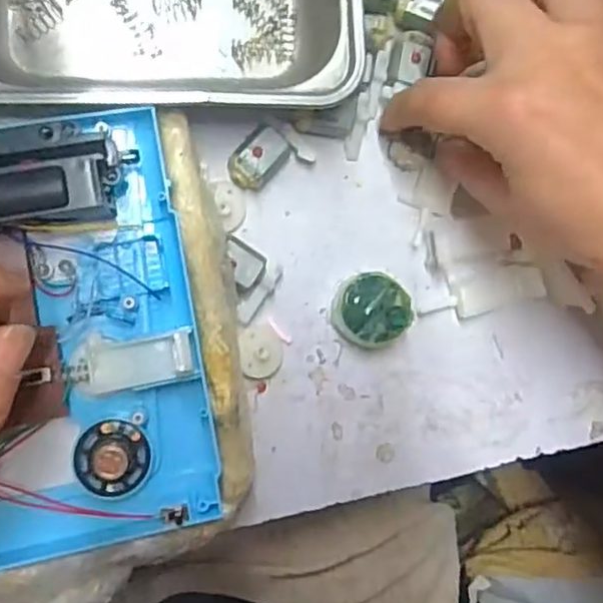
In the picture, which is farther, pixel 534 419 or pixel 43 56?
pixel 534 419

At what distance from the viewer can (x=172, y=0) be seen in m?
0.29

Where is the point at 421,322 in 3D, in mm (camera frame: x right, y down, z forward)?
(57, 9, 320)

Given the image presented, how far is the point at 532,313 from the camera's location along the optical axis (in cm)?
32.8

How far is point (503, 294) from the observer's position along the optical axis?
324 millimetres

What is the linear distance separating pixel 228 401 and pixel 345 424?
0.240ft

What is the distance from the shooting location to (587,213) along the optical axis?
23.7 cm

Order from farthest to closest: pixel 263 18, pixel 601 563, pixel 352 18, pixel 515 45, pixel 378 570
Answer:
pixel 601 563 > pixel 378 570 > pixel 263 18 > pixel 352 18 > pixel 515 45

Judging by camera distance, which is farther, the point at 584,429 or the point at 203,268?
the point at 584,429

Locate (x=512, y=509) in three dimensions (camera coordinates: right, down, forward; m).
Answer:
(0.211, 0.206, 0.694)

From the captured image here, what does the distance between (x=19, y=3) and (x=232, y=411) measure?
0.20 m

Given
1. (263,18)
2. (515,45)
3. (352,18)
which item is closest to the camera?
(515,45)

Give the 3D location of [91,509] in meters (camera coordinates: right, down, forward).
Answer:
(-0.081, 0.079, 0.260)

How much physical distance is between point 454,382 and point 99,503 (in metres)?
0.17

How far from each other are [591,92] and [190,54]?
0.556ft

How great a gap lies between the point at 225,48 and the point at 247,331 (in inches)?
5.14

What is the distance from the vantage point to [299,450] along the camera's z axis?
311mm

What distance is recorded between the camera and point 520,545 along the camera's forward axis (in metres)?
0.63

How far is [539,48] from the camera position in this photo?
235 millimetres

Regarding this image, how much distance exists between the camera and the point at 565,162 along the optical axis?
228mm

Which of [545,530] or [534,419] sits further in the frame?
[545,530]

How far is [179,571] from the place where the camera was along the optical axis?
0.38 meters

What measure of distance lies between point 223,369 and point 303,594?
172 millimetres
